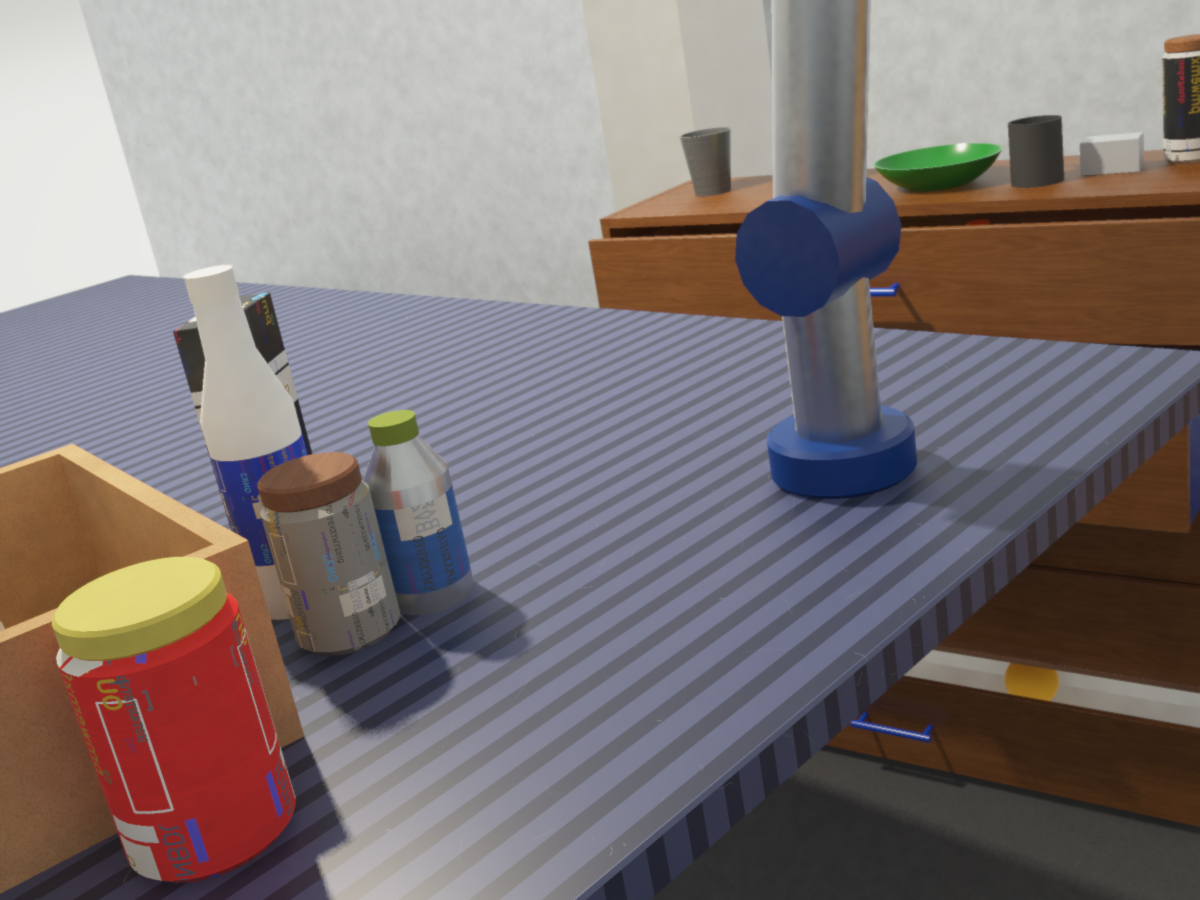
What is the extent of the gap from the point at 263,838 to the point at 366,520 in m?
0.222

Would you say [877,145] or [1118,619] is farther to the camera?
[877,145]

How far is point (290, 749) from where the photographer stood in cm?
69.2

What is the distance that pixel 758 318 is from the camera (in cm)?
179.4

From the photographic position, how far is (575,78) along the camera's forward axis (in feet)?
14.068

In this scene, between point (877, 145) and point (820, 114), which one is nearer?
point (820, 114)

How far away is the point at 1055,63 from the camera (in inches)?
134.55

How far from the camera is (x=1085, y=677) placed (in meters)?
2.013

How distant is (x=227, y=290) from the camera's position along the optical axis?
2.595ft

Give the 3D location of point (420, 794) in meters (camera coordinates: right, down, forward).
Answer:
(-0.089, 0.171, 0.631)

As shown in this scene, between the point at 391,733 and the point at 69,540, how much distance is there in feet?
1.106

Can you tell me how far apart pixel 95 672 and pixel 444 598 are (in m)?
0.290

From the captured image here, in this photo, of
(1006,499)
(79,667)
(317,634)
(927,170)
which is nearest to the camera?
(79,667)

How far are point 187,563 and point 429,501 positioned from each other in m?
0.213

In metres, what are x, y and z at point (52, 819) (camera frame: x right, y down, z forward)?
(-0.268, 0.181, 0.623)

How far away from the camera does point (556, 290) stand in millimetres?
4682

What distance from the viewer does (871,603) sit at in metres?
0.735
